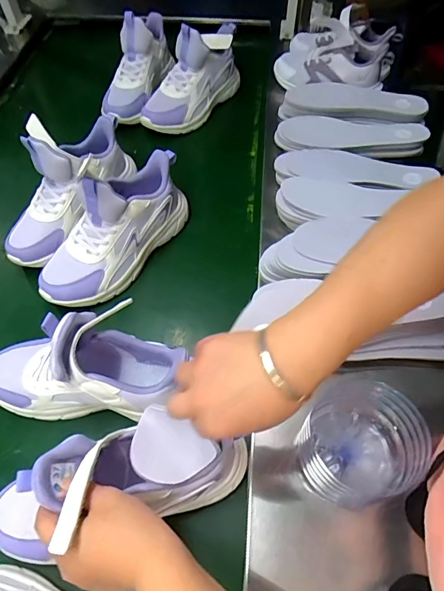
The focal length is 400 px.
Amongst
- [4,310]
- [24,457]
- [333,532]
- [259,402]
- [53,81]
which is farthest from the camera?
[53,81]

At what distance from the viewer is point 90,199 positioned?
1.667ft

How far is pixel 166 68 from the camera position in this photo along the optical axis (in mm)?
842

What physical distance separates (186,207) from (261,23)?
2.197ft

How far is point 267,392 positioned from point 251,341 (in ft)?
0.119

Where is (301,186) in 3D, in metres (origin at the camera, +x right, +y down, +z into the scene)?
(0.114, -0.156, 0.580)

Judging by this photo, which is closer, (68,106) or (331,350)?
(331,350)

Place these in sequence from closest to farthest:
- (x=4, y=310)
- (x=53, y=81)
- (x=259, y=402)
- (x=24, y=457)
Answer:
1. (x=259, y=402)
2. (x=24, y=457)
3. (x=4, y=310)
4. (x=53, y=81)

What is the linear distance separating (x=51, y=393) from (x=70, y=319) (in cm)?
9.4

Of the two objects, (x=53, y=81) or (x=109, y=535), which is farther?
(x=53, y=81)

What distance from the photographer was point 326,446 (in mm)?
424

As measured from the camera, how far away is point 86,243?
1.792 feet

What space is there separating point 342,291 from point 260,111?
0.639m

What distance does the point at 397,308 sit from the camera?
279 mm

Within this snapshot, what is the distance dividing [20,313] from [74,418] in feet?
0.619

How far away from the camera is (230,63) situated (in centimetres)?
80.5

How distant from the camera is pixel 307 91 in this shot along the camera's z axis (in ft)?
2.536

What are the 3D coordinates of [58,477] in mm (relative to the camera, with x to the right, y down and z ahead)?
(-136, 152, 337)

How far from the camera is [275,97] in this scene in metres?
0.814

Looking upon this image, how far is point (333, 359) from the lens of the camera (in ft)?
0.891

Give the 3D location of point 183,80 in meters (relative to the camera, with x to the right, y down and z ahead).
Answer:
(-0.071, -0.401, 0.752)

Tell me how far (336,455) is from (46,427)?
0.328m

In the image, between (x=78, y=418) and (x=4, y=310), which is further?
(x=4, y=310)
